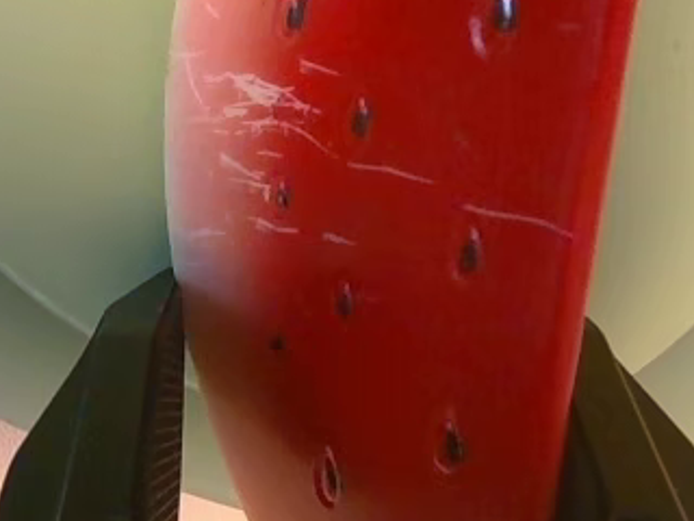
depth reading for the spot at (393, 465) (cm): 9.8
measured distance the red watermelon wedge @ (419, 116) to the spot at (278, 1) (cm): 2.4
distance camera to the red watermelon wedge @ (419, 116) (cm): 8.7
